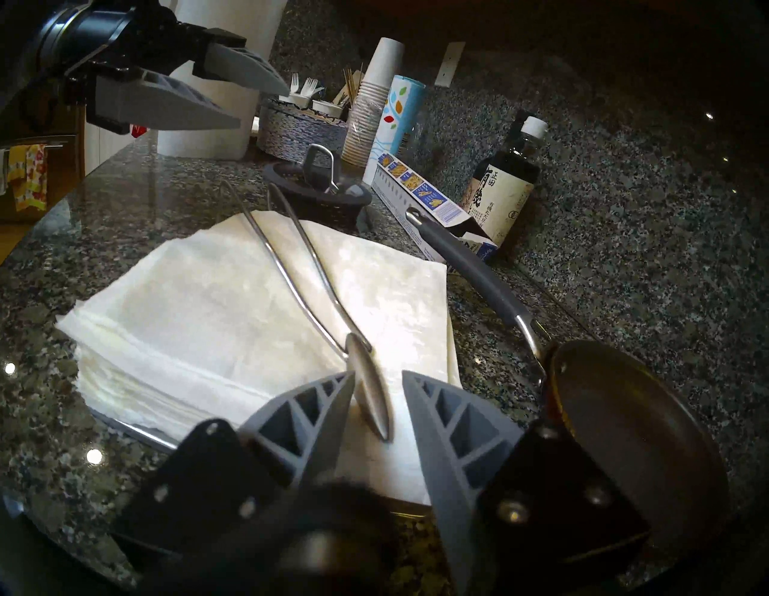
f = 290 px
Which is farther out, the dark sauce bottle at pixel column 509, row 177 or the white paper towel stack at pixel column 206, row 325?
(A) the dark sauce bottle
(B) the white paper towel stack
(A) the dark sauce bottle
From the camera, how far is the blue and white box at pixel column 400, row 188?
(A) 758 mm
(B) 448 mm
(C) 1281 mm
(B) 448 mm
